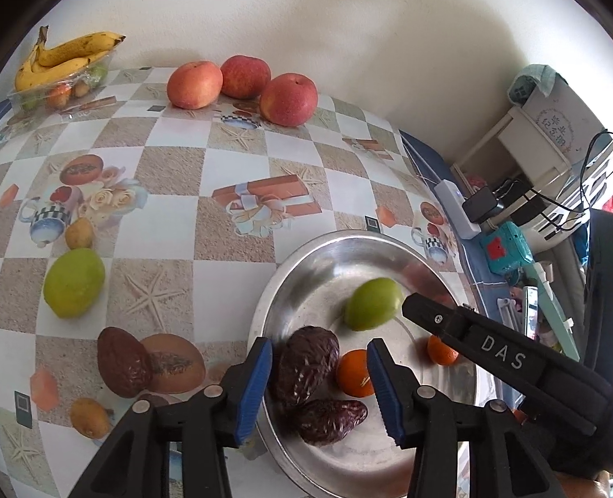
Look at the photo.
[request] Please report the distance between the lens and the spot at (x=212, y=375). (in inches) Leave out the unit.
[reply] 5.4
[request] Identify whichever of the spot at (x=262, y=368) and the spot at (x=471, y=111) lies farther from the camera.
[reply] spot at (x=471, y=111)
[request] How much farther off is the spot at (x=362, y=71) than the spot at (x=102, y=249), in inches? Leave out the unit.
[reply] 9.5
